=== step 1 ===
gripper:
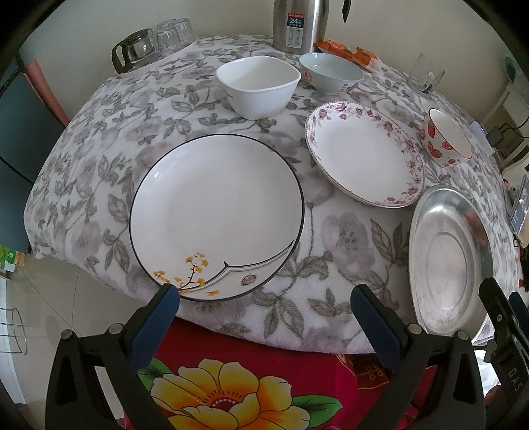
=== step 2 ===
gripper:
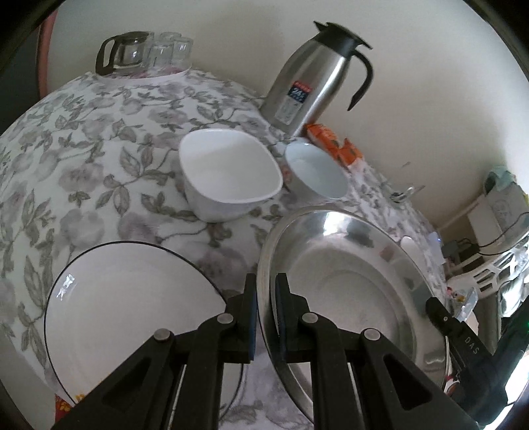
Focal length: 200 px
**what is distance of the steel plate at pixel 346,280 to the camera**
About 180 millimeters

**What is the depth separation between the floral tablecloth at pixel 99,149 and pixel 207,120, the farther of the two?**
About 119 millimeters

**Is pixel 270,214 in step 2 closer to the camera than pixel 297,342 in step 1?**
No

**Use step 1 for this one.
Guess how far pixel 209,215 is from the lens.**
About 211 millimeters

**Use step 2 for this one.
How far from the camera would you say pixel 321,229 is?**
About 191 millimeters

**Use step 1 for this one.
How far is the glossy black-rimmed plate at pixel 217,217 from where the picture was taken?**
About 211 millimeters

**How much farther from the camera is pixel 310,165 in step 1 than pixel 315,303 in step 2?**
81 millimeters

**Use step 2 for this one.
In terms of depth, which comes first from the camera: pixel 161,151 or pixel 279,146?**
Pixel 161,151

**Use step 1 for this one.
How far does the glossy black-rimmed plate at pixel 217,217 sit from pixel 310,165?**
About 128 millimeters

